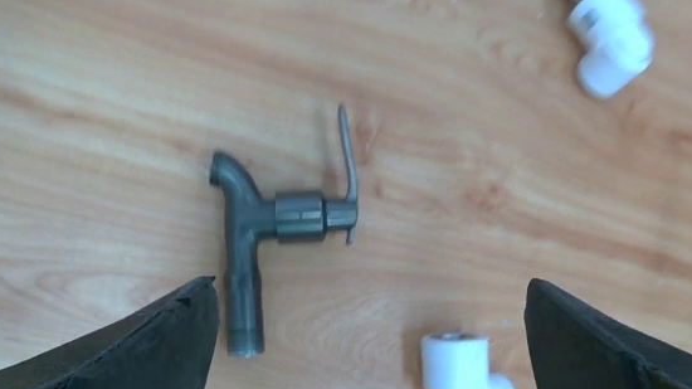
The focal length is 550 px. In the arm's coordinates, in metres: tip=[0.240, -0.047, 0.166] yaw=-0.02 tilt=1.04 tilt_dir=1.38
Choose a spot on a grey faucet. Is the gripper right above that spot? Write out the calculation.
Grey faucet: at (261, 232)
Spot straight below the gripper: (284, 289)
Error right in the image ≈ -0.017 m
Error up in the image ≈ 0.029 m
Image right, in the arm's axes = (cos(yaw), sin(yaw)) = (cos(-0.02), sin(-0.02)) = (1.000, -0.020)
Image up, in the arm's axes = (-sin(yaw), cos(yaw)) = (0.020, 1.000)
Move = error right × image right + error up × image up = -0.017 × (1.000, -0.020) + 0.029 × (0.020, 1.000) = (-0.016, 0.029) m
Goal = tip + move = (0.240, -0.047) + (-0.016, 0.029) = (0.224, -0.018) m
Length of the move = √((-0.016)² + 0.029²) = 0.033 m
Lined up (within 0.02 m)? 0.033 ≥ 0.02, so no
